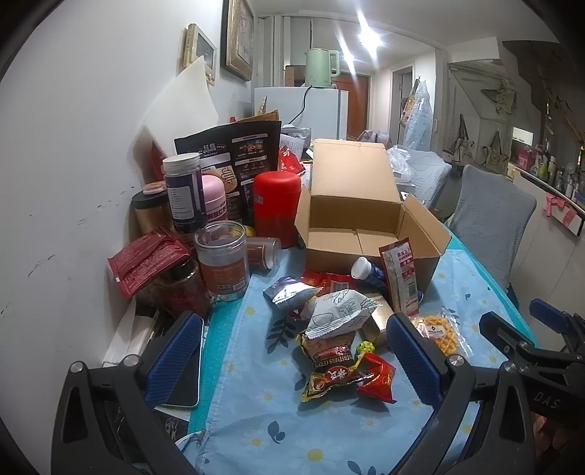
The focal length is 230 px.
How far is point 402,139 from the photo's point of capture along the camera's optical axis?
262.2 centimetres

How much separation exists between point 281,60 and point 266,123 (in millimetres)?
1427

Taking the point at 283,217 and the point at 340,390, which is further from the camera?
the point at 283,217

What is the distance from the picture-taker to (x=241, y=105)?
41.37 inches

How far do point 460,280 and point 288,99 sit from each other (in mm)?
1116

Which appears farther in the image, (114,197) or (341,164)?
(341,164)

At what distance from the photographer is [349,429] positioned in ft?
0.603

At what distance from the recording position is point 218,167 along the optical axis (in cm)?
44.6

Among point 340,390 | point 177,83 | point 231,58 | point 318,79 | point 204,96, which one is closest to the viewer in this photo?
point 340,390

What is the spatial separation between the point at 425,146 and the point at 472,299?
2.069 metres

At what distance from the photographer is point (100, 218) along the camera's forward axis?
0.802ft

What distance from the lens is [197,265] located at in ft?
1.061

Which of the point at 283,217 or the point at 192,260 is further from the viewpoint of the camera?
the point at 283,217

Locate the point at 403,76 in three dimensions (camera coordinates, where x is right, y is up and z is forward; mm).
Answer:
(1625, 2488, 2244)

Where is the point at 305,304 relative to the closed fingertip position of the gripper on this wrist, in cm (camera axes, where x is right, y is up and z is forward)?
(2.0, -4.2, 16.2)

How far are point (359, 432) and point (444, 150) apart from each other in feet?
7.650

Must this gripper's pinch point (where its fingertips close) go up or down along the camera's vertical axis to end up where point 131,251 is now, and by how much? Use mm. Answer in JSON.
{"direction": "up", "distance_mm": 29}

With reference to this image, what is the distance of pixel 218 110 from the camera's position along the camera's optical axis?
73.0 cm

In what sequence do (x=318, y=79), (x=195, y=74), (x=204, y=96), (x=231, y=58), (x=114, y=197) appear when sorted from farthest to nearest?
(x=318, y=79), (x=231, y=58), (x=204, y=96), (x=195, y=74), (x=114, y=197)

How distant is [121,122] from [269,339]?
427 mm

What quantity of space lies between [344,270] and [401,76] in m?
3.521

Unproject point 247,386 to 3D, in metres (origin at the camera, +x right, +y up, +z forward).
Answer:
(-0.054, -0.170, 0.233)

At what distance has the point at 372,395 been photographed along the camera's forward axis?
0.657 feet

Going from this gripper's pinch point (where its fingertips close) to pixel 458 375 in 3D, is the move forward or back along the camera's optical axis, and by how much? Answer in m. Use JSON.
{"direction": "back", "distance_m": 0.079}

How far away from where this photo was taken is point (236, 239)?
0.330 meters

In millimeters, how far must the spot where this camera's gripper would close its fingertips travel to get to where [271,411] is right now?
172

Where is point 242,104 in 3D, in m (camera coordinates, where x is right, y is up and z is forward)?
(-0.275, 0.807, 1.065)
